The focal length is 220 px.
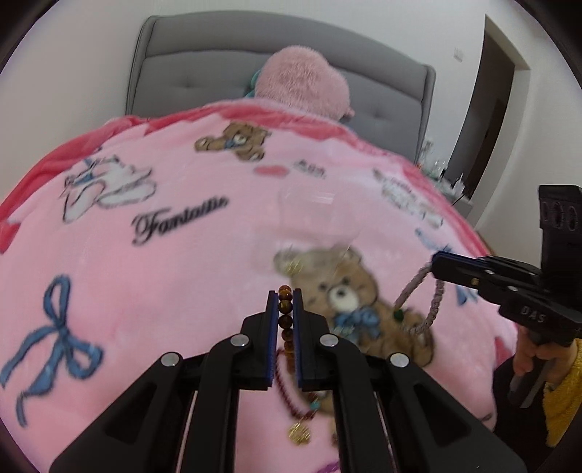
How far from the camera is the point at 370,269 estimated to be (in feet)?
1.019

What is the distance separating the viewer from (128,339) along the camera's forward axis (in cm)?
16.2

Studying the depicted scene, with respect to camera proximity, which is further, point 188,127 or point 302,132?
point 302,132

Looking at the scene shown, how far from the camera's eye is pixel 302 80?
2.208ft

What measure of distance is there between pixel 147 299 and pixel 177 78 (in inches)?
39.67

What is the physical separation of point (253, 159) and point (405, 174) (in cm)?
55.1

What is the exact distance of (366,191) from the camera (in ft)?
1.614

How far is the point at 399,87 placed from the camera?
0.828 metres

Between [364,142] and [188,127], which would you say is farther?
[364,142]

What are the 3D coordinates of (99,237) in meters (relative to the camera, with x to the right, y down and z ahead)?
(-0.256, -0.010, 0.223)

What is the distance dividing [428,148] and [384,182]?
0.987 meters

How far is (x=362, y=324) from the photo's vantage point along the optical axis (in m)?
0.237

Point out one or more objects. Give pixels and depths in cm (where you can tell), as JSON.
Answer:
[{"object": "brown bead bracelet", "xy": [284, 309]}, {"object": "dark red bead string", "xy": [284, 394]}, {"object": "grey headboard", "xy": [196, 76], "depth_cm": 71.5}, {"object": "pink plush cushion", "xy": [302, 84], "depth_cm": 68.3}, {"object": "gold pendant", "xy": [300, 433], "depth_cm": 13.8}, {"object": "pink blanket", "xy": [164, 262], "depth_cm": 23.9}]

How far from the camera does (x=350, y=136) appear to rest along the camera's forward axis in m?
0.723

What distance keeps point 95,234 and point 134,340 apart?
170 millimetres

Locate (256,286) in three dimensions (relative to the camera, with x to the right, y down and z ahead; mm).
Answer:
(-36, 47, 254)

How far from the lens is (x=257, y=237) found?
31.5cm

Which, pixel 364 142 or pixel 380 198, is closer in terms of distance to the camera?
pixel 380 198
